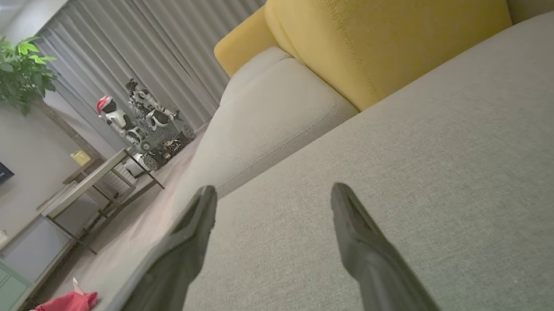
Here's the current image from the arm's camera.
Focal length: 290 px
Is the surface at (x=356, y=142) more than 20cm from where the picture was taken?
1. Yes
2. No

1

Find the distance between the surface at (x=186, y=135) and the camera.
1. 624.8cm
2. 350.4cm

2

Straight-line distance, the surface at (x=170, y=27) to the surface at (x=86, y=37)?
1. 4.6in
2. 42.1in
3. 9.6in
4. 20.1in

2

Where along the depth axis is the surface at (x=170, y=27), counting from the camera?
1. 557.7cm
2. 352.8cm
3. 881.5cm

2

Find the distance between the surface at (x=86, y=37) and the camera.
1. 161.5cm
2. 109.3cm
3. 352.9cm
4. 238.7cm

3

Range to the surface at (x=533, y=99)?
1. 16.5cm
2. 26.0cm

2

